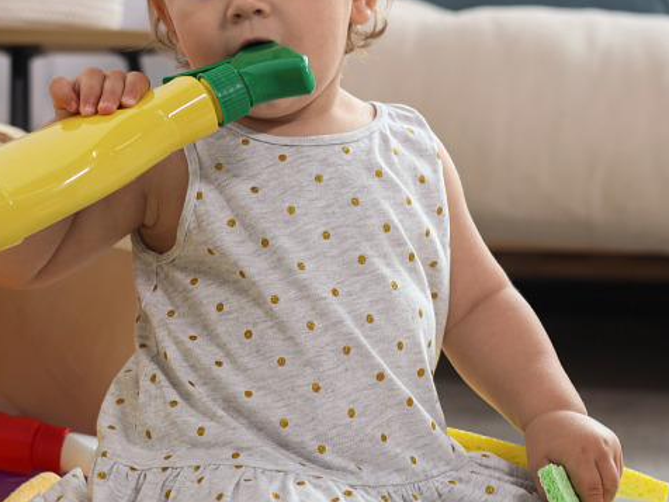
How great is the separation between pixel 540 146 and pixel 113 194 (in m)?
0.73

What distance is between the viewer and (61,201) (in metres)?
0.55

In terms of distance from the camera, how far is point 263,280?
0.66m

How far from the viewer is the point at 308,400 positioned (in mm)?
657

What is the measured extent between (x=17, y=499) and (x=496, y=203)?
72 centimetres

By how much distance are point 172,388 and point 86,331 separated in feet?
1.05

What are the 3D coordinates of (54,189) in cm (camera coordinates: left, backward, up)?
(13, -54, 3)

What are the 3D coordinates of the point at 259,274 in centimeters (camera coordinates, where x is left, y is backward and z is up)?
(4, -66, -1)

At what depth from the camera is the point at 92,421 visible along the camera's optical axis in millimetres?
946

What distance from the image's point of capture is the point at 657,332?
6.21 feet

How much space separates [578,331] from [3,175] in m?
1.47

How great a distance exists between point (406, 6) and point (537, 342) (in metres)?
0.71

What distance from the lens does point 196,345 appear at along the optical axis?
2.18ft

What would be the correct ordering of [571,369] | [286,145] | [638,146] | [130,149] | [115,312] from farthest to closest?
[571,369] → [638,146] → [115,312] → [286,145] → [130,149]

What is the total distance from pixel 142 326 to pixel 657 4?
1.19m

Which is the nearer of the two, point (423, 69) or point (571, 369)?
point (423, 69)

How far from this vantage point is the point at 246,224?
666 mm

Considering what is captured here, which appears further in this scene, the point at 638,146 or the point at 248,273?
the point at 638,146

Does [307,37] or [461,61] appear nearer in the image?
[307,37]

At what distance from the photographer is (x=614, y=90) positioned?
4.21 feet

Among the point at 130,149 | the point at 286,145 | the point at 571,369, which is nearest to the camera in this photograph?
the point at 130,149

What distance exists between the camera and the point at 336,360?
0.66m

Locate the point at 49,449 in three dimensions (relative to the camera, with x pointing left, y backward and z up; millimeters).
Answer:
(204, -839, -143)
